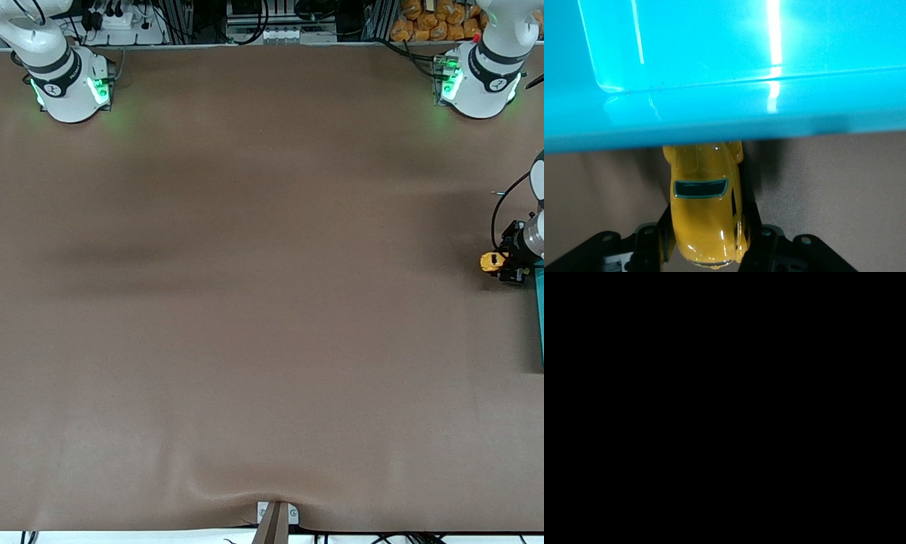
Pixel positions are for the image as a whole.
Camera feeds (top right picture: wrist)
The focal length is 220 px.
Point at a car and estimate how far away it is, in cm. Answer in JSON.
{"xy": [705, 210], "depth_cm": 11.8}
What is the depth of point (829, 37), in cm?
12.4
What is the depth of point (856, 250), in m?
0.158
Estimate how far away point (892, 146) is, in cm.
13.8
